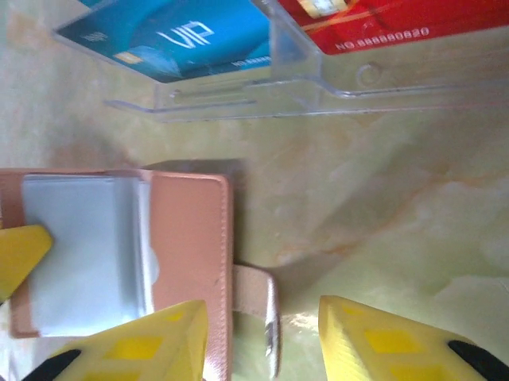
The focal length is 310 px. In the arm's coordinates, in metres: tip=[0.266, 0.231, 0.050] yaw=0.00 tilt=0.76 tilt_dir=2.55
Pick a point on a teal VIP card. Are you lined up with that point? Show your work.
Teal VIP card: pixel (169, 40)
Going straight down, the gripper lands at: (318, 280)
Gap right in the picture: about -0.040 m
Gap up in the picture: about 0.093 m
Picture right, in the arm's axes = (cos(yaw), sin(yaw)) = (cos(0.00), sin(0.00)) = (1.000, 0.000)
Picture up, in the arm's axes = (-sin(yaw), cos(yaw)) = (0.000, 1.000)
Move = gap right * picture right + gap up * picture up = -0.040 * (1.000, 0.000) + 0.093 * (0.000, 1.000) = (-0.040, 0.093) m
Target = tip + move = (0.266, 0.231) + (-0.040, 0.093) = (0.226, 0.324) m
Length of the move = sqrt((-0.040)^2 + 0.093^2) = 0.101 m
Lined up (within 0.02 m)? 0.101 >= 0.02, so no
